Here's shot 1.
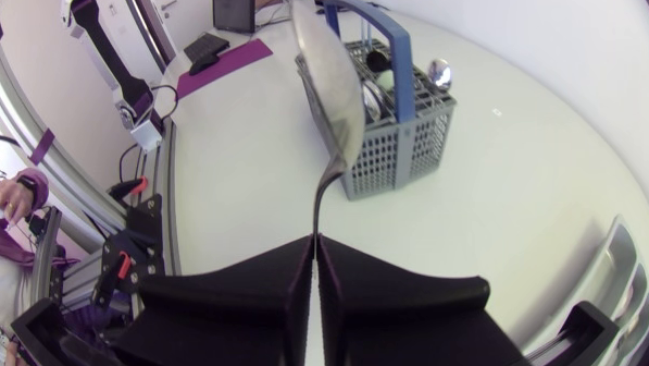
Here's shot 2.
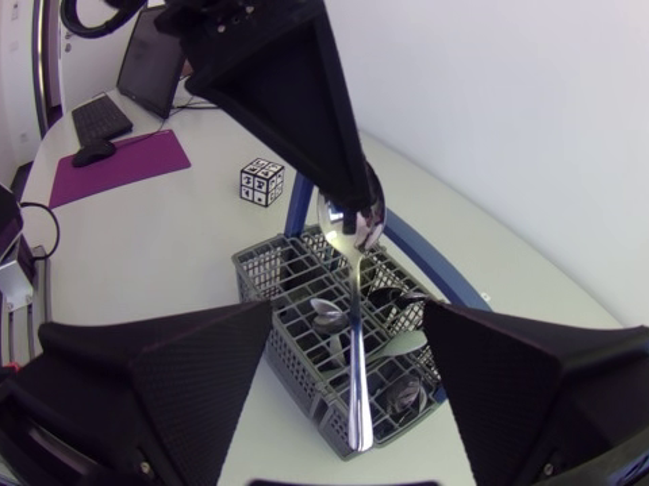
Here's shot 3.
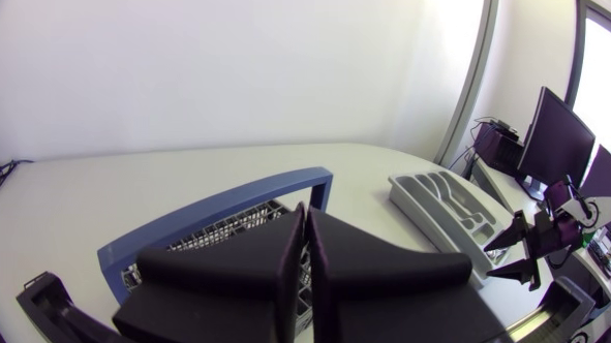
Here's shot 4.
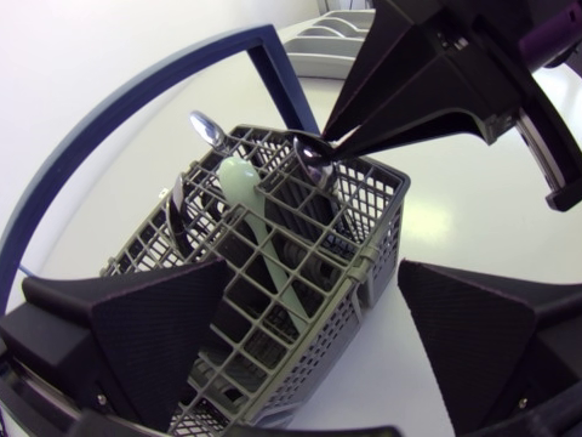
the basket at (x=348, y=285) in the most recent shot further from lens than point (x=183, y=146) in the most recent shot no
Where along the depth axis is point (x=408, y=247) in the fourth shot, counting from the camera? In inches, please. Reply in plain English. It's 9.5 in away.
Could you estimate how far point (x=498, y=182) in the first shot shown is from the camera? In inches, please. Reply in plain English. Point (x=498, y=182) in the first shot shown sits about 11.8 in away.
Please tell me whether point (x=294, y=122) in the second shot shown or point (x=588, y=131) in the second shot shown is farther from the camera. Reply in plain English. Point (x=588, y=131) in the second shot shown.
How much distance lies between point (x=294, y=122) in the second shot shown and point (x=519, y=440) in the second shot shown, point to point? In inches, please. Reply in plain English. Approximately 4.6 in.
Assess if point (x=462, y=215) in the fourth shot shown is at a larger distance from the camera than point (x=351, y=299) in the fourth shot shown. yes
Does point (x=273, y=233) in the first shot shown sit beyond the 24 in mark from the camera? no
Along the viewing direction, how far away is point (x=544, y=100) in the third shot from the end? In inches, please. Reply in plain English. Roughly 18.9 in.
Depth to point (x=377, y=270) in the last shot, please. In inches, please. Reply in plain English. Around 6.4 in.
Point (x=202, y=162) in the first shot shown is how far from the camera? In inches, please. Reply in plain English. About 17.1 in.
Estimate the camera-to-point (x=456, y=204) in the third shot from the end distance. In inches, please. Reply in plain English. 26.8 in.
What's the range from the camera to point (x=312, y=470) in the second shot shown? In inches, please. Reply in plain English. Depth: 9.7 in.
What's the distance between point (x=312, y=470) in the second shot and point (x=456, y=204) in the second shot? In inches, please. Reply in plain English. Straight line: 24.9 in.
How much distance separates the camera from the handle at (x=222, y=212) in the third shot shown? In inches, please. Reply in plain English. Its depth is about 5.4 in.
